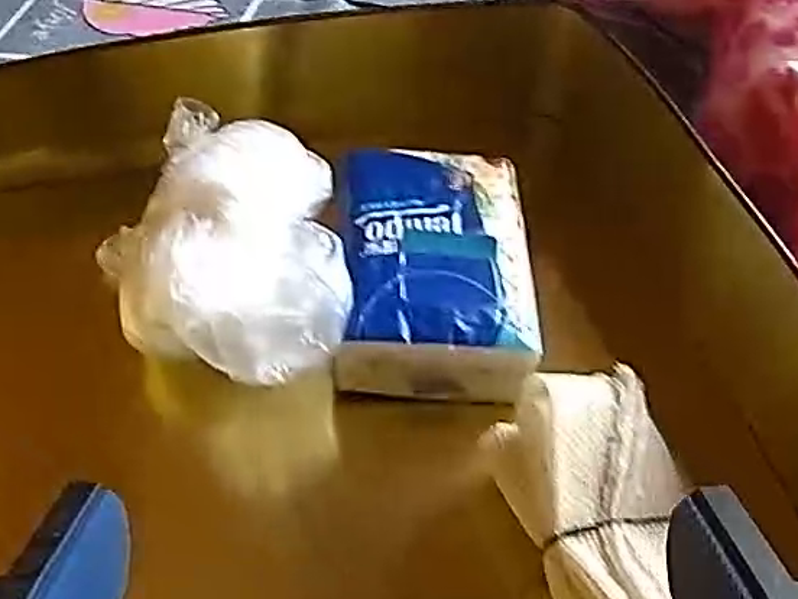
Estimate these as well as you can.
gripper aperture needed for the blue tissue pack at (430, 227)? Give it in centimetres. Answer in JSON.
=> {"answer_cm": 4.9}
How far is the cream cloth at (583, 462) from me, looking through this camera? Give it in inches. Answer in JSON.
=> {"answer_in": 7.9}
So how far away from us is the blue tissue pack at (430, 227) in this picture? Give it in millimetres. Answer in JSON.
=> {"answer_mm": 246}
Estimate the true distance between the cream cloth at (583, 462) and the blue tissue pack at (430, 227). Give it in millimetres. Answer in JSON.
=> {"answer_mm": 80}
